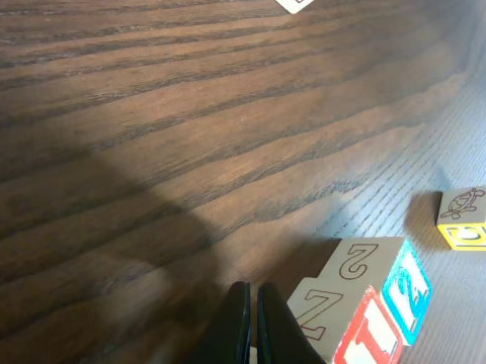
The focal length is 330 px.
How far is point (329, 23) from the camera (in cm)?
17.2
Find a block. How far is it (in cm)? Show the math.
Pixel: (470, 222)
Edge pixels: (471, 187), (471, 250)
Apparent size = 250 - 187 = 63 px
Actual size ~ 4.1 cm
Depth = focal length * actual size / apparent size = 330 * 4.1 / 63 = 21.5 cm
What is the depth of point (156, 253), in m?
0.097
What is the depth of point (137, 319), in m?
0.091
